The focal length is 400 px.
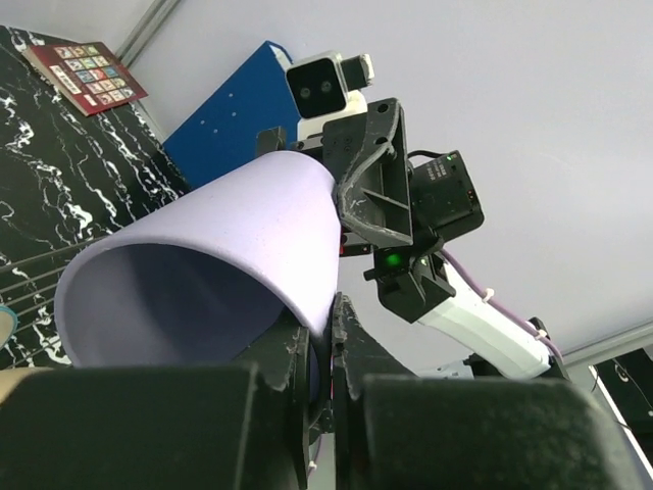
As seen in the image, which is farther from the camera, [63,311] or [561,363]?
[561,363]

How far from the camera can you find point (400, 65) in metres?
0.708

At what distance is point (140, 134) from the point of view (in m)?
0.768

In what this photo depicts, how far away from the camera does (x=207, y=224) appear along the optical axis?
109mm

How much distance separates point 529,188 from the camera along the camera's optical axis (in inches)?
27.47

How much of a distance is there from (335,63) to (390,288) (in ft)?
0.650

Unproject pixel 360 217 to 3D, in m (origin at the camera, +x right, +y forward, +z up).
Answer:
(0.018, 0.215, 0.017)

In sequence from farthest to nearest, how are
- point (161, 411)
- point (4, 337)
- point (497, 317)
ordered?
point (497, 317) → point (4, 337) → point (161, 411)

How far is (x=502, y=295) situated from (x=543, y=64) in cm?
40.9

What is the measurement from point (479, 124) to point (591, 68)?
18.0 centimetres

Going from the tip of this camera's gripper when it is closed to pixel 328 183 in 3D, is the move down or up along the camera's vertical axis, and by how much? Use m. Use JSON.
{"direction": "up", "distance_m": 0.054}

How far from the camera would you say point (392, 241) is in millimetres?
239

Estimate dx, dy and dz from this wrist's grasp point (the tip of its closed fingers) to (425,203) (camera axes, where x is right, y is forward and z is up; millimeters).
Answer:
(85, 188, 57)

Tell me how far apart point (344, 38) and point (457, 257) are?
0.462 meters

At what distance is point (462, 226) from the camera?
352 mm

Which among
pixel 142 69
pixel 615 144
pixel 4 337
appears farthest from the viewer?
pixel 142 69

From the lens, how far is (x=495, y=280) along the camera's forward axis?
76.1 centimetres

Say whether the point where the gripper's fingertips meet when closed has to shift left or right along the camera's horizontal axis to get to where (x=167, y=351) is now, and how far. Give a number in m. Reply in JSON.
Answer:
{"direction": "left", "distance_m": 0.058}

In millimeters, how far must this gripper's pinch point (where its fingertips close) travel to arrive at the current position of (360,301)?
717

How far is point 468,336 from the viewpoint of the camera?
0.438 metres

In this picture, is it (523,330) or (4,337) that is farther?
(523,330)

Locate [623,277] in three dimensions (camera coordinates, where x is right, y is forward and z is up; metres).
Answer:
(0.519, 0.690, -0.050)

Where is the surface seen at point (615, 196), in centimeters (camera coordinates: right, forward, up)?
(48.2, 65.9, 8.8)

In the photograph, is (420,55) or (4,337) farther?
(420,55)

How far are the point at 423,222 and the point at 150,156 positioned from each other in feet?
2.001

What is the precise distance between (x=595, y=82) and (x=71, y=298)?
765mm

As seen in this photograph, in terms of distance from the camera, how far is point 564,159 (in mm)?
668
